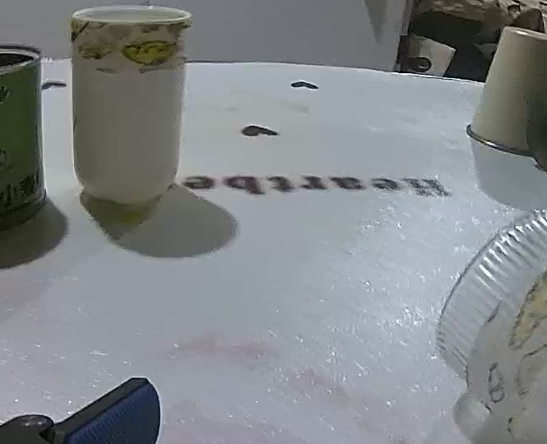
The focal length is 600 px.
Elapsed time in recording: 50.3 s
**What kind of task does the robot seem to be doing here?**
Handling containers on a tabletop

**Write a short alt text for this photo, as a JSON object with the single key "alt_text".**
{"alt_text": "A white tabletop with printed lettering and small hearts, holding a tall white cup, a green can, an upside-down beige cup and a clear ribbed container."}

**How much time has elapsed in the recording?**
The elapsed time is 50.3 seconds.

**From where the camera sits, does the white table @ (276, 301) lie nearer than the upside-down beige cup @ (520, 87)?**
Yes.

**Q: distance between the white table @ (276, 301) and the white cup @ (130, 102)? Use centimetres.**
12.2 cm.

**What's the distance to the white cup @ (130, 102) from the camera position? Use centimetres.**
28.2 cm.

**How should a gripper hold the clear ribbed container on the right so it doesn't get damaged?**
Gently, without squeezing hard

